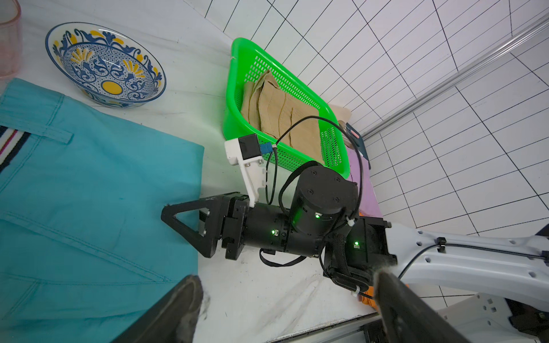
Operator: Which way is the patterned plate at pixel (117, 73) from the hand, and how far along each of the hand's axes?
Robot: 24.7 centimetres left, 8.0 centimetres up, 26.5 centimetres forward.
